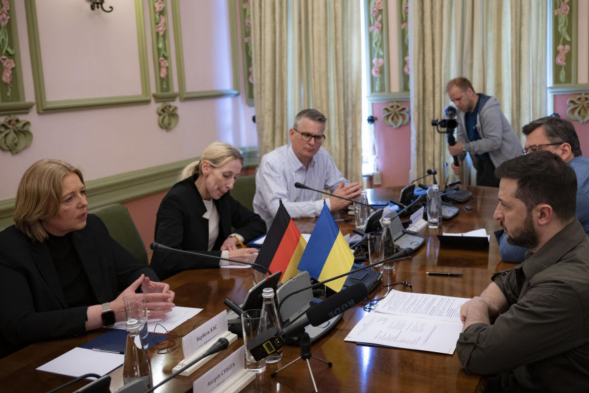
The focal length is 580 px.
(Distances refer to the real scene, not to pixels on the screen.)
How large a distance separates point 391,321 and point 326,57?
374cm

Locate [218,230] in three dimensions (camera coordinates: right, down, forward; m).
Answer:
(-0.38, 0.17, 2.90)

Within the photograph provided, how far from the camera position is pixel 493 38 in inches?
180

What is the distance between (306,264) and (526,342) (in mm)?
755

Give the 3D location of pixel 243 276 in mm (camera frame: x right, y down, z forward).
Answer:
(-196, 310, 2251)

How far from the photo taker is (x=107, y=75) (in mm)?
3955

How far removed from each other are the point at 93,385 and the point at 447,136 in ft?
13.2

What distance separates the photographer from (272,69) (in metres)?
5.25

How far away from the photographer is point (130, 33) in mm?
4141

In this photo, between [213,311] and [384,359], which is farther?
[213,311]

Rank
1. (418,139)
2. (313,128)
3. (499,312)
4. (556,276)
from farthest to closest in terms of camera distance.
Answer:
1. (418,139)
2. (313,128)
3. (499,312)
4. (556,276)

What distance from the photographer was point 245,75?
5.56m

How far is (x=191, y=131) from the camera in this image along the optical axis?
488 centimetres

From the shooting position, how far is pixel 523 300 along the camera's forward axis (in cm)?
143

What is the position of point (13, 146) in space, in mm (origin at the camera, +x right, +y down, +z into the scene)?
(-1582, -279, 3269)

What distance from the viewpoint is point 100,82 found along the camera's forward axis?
3.90m

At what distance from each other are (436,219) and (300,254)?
1.12 metres

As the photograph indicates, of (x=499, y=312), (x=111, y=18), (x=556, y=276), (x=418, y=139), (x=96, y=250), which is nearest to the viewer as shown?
(x=556, y=276)

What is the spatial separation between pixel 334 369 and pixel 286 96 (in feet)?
13.4

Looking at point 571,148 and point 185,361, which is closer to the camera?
point 185,361

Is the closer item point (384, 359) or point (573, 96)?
point (384, 359)

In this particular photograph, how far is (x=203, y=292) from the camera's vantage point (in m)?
2.09

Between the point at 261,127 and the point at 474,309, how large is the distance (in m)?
4.01
